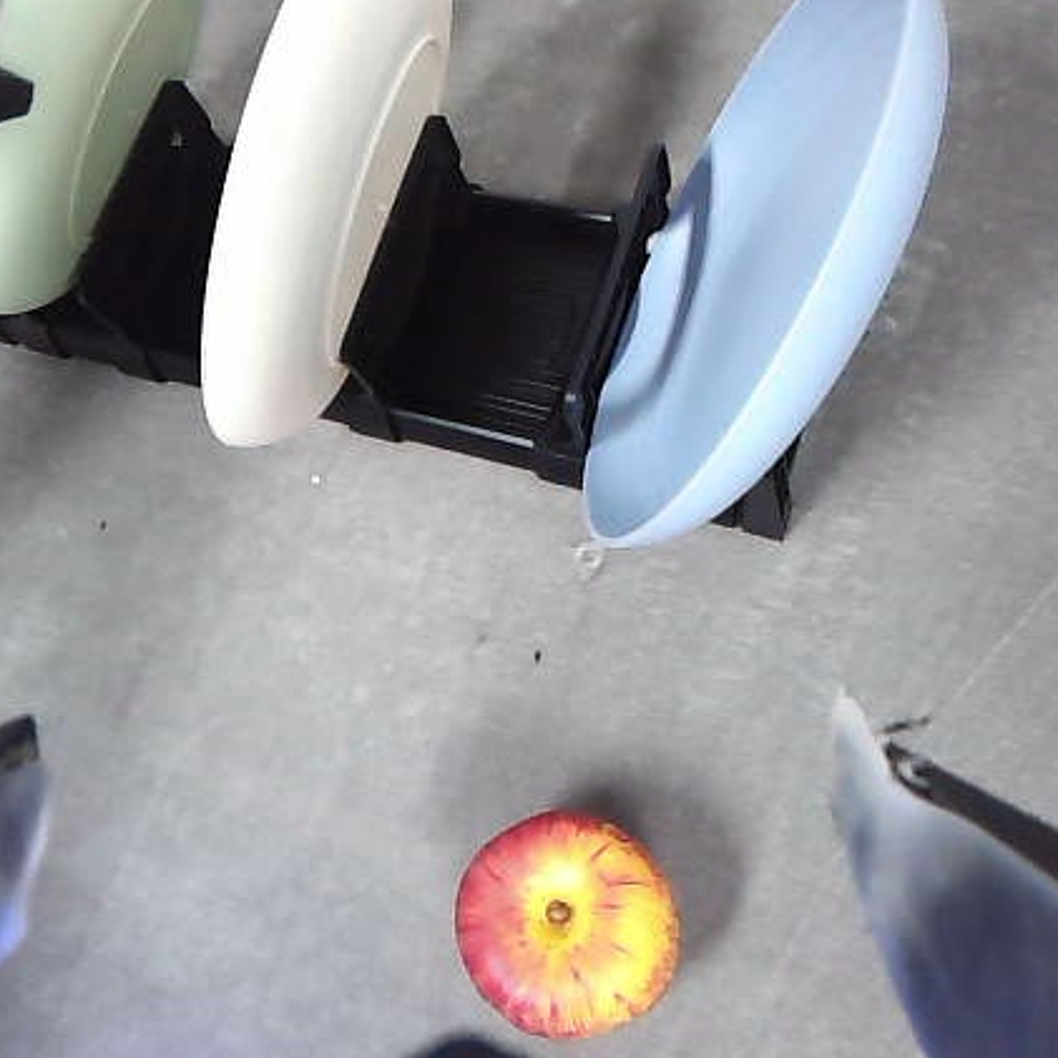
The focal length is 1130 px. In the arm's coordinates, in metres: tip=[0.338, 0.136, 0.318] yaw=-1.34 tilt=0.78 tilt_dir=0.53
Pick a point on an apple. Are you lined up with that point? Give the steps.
Apple: pixel (566, 905)
Going straight down, the gripper lands at: (666, 890)
Gap right in the image ≈ -0.030 m
Gap up in the image ≈ -0.005 m
Image right, in the arm's axes = (cos(yaw), sin(yaw)) = (cos(-1.34), sin(-1.34)) = (0.229, -0.973)
Image up, in the arm's axes = (-sin(yaw), cos(yaw)) = (0.973, 0.229)
Move = gap right * image right + gap up * image up = -0.030 * (0.229, -0.973) + (-0.005) * (0.973, 0.229) = (-0.012, 0.028) m
Target = tip + move = (0.338, 0.136) + (-0.012, 0.028) = (0.326, 0.164) m
Length of the move = sqrt((-0.012)^2 + 0.028^2) = 0.030 m
Lined up (within 0.02 m)? 0.030 >= 0.02, so no
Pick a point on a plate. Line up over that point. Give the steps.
Plate: pixel (348, 84)
Going straight down, the gripper lands at: (666, 890)
Gap right in the image ≈ -0.064 m
Gap up in the image ≈ 0.214 m
Image right, in the arm's axes = (cos(yaw), sin(yaw)) = (cos(-1.34), sin(-1.34)) = (0.229, -0.973)
Image up, in the arm's axes = (-sin(yaw), cos(yaw)) = (0.973, 0.229)
Move = gap right * image right + gap up * image up = -0.064 * (0.229, -0.973) + 0.214 * (0.973, 0.229) = (0.194, 0.111) m
Target = tip + move = (0.338, 0.136) + (0.194, 0.111) = (0.532, 0.247) m
Length of the move = sqrt(0.194^2 + 0.111^2) = 0.224 m
Lined up already (within 0.02 m)? 0.224 >= 0.02, so no
